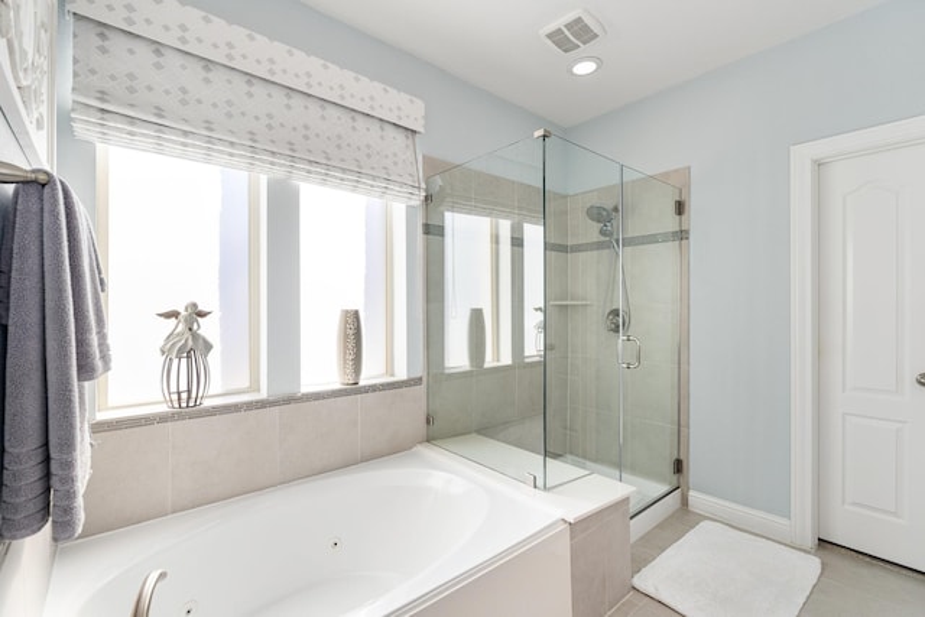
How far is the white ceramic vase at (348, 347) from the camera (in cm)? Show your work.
Endpoints: (350, 308), (349, 386)
Actual span ≈ 38.0 cm
Span in the image = √((350 − 349)² + (386 − 308)²) = 78 px
Focal length ≈ 430 px
Depth = focal length × actual span ÷ span in the image = 430 × 38.0 ÷ 78 = 209.5 cm
